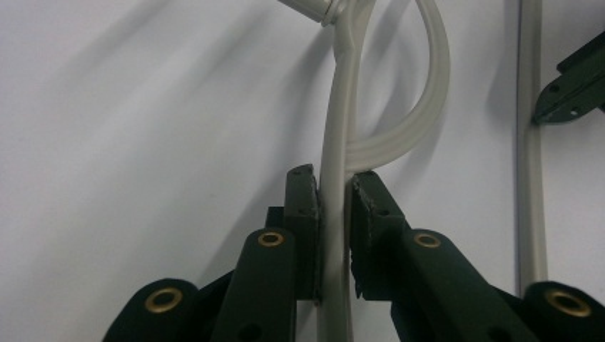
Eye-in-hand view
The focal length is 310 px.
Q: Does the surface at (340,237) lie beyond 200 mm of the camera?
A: Nope
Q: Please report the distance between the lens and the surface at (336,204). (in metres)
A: 0.088
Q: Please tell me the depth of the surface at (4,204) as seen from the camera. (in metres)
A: 0.123
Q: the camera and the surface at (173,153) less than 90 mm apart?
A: Nope
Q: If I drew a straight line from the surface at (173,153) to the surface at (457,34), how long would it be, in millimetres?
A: 163
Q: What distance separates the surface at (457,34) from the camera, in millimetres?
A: 173
